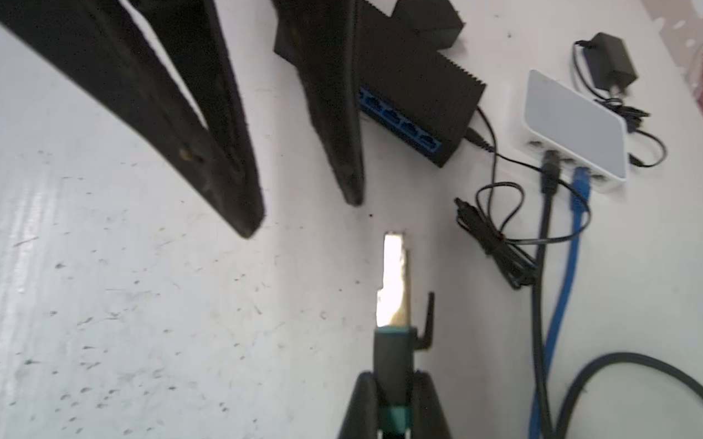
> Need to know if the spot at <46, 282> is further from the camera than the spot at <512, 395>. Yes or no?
No
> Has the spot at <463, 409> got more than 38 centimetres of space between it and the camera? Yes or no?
No
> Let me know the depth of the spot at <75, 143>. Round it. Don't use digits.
Twenty-one centimetres
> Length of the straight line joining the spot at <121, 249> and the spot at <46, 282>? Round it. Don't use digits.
Three centimetres
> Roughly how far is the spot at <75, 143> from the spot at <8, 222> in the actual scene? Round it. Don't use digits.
Four centimetres
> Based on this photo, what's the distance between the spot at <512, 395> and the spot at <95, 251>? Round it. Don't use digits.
Twenty-three centimetres
